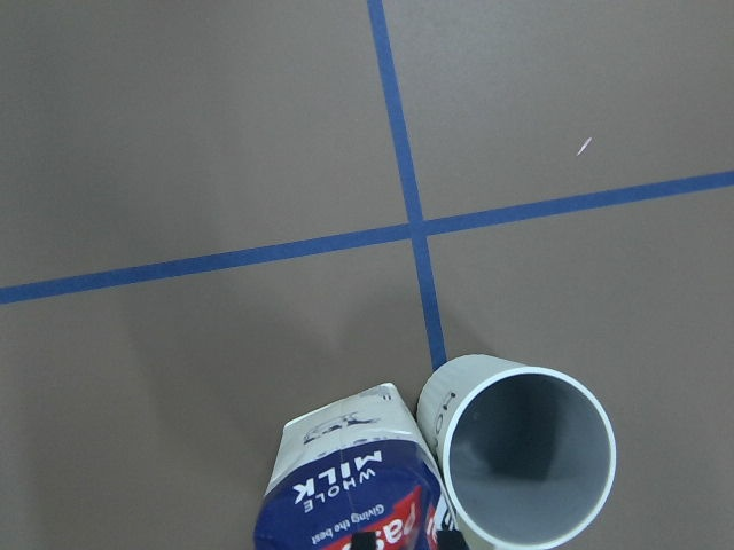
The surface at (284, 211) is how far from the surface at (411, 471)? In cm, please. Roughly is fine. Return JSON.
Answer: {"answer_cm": 20}
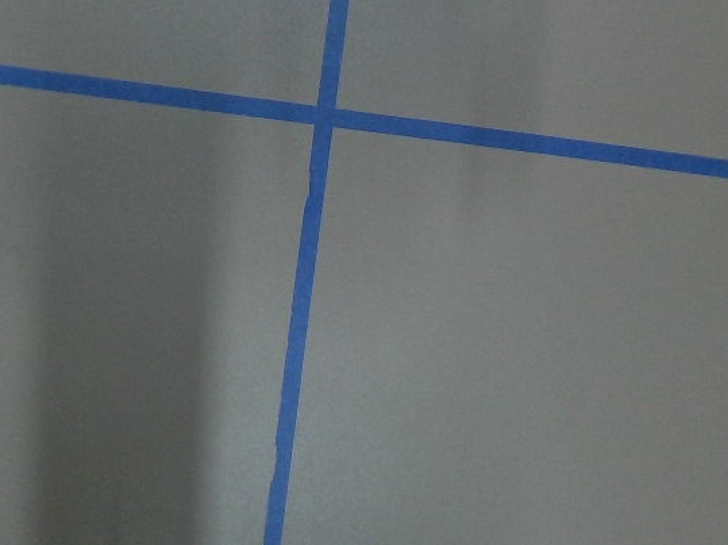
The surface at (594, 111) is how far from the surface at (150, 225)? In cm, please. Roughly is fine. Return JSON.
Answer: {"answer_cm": 25}
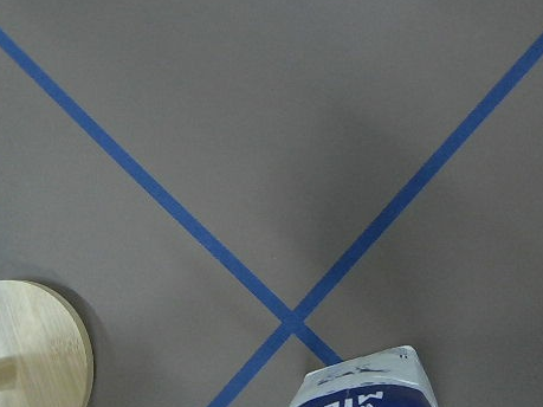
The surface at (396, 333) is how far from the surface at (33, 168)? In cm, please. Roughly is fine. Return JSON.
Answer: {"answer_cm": 29}
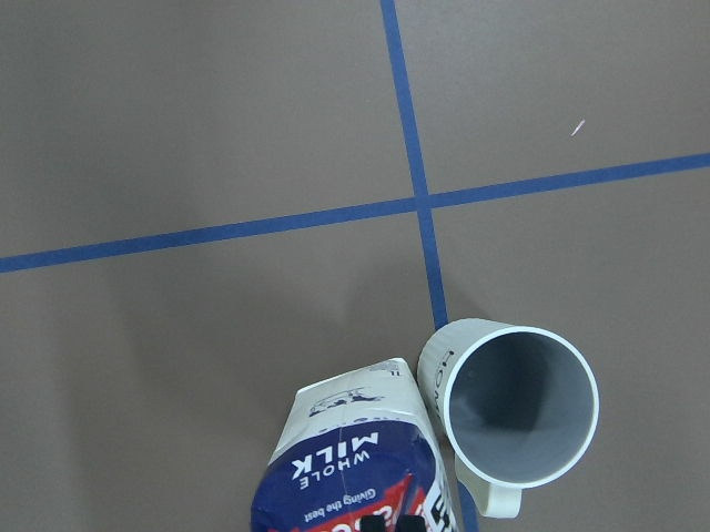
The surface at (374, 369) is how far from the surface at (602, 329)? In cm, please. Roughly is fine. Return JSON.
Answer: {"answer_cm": 17}
